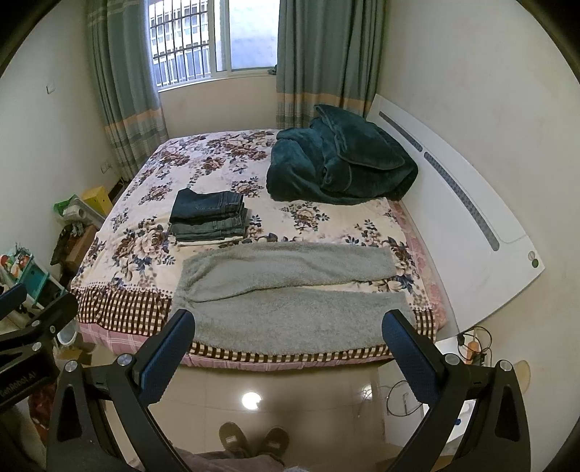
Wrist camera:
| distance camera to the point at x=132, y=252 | 84cm |
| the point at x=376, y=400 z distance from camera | 85cm |
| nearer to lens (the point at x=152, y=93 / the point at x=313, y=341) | the point at x=313, y=341 |
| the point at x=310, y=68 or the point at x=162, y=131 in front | the point at x=310, y=68 |
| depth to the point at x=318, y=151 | 107cm |
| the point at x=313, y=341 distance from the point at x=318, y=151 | 90cm |
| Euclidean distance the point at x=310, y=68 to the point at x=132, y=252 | 178cm |
